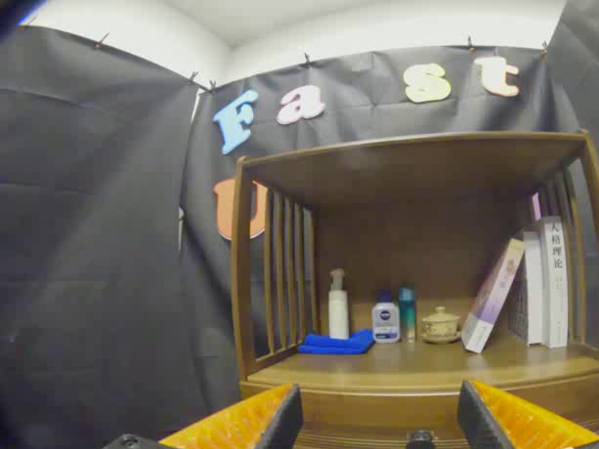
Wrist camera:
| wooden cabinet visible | yep |
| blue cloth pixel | 336,344 |
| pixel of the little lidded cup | 441,324 |
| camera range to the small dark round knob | 26.2 cm |
